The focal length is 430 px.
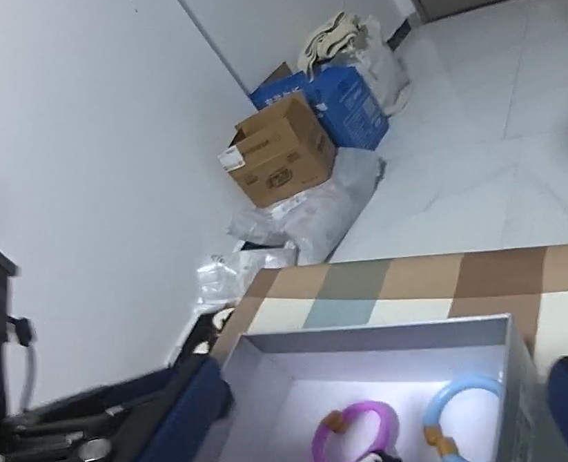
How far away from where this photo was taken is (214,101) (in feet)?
4.32

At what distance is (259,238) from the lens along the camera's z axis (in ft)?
4.16

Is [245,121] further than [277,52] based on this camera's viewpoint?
No

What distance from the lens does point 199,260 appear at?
48.93 inches

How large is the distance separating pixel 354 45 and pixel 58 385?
4.511 feet

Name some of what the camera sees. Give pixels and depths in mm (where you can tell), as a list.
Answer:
- grey open box (376, 340): 223 mm
- blue bracelet (462, 423)
- purple bracelet (351, 441)

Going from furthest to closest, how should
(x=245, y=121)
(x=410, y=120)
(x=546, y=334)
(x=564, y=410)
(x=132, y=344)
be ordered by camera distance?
(x=410, y=120) > (x=245, y=121) > (x=132, y=344) > (x=546, y=334) > (x=564, y=410)

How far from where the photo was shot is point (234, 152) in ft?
3.94

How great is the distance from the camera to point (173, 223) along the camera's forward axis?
119.9 cm

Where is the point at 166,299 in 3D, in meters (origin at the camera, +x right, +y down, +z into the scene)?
(-0.337, 0.187, 1.164)

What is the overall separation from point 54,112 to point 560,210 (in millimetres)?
1236

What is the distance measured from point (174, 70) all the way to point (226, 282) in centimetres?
65.2

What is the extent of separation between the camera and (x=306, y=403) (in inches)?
11.16

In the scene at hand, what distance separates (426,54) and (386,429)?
6.474 ft

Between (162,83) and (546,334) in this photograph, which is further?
(162,83)

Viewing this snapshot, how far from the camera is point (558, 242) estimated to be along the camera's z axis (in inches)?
28.14

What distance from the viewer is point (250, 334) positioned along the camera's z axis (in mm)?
279

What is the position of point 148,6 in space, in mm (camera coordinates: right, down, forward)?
(-456, -678, 1146)
